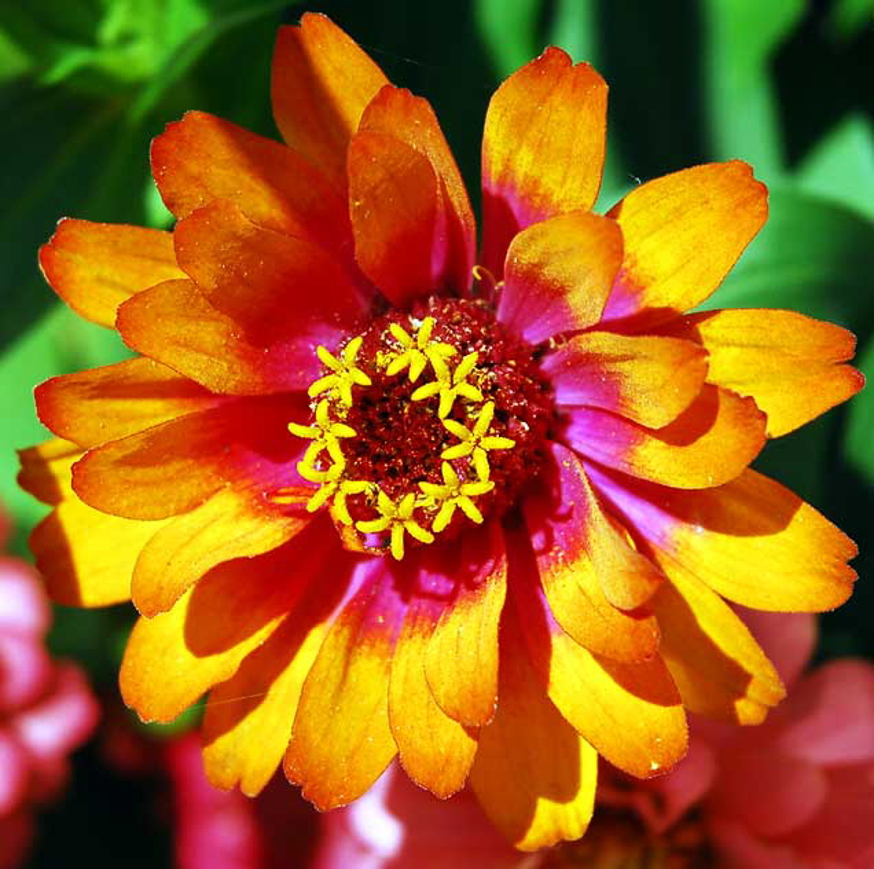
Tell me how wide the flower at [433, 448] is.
About 6.4 centimeters.
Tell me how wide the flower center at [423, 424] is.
About 1.9 centimeters.
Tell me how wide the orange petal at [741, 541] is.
About 0.9 centimeters.
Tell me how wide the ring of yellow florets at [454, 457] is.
About 1.7 centimeters.
